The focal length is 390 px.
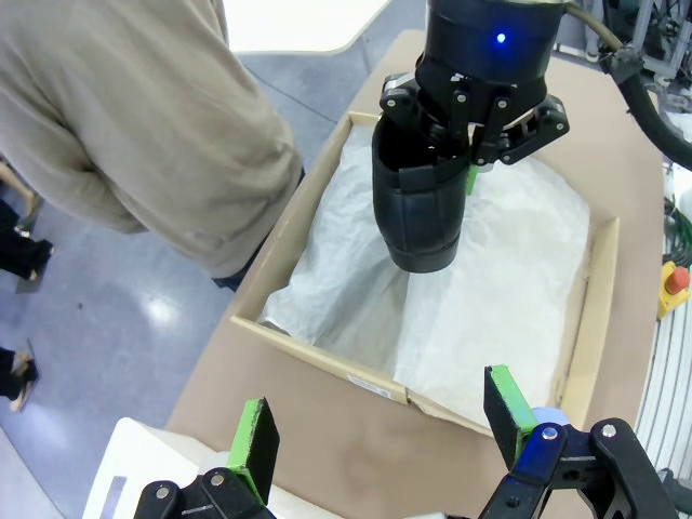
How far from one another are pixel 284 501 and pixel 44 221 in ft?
9.82

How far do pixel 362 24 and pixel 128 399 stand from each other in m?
1.81

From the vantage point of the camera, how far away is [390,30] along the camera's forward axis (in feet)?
6.95

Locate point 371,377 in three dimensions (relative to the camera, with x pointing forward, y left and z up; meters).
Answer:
(0.364, -0.024, -0.107)

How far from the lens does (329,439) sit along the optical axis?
46.5 cm

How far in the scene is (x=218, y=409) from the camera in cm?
51.0

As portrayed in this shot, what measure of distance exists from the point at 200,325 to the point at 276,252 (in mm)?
1347

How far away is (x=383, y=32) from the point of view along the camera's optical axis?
2.12 m

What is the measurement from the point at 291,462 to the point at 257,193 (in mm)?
467

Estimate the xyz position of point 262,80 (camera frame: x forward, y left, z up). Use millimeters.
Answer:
(2141, 507, 1113)

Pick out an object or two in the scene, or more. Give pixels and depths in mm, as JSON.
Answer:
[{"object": "box", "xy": [315, 355], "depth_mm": 387}]

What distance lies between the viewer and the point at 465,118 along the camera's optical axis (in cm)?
22.8

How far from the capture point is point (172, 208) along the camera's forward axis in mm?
596

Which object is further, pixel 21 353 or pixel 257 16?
pixel 21 353

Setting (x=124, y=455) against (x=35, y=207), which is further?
(x=35, y=207)

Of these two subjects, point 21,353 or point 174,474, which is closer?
point 174,474

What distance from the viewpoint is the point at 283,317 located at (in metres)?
0.44

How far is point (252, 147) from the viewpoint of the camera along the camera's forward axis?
2.136 ft
